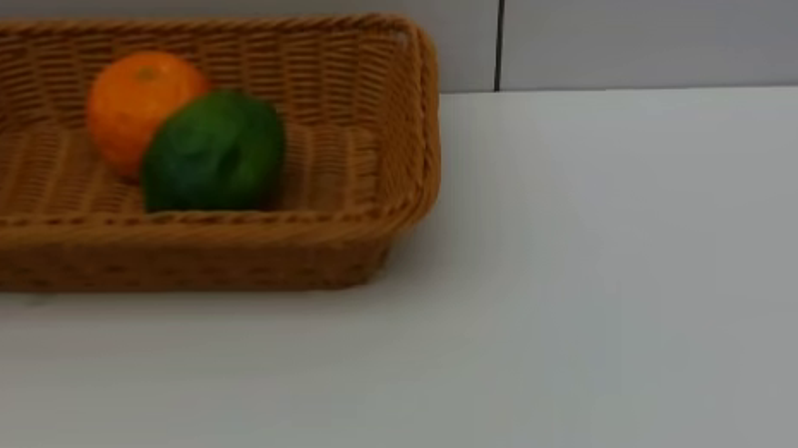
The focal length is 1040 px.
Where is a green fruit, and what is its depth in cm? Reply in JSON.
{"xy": [217, 153], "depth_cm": 52.3}
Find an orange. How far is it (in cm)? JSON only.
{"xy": [143, 88], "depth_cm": 57.5}
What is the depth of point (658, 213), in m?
0.588
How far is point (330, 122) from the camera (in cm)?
64.8
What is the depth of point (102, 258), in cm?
52.1
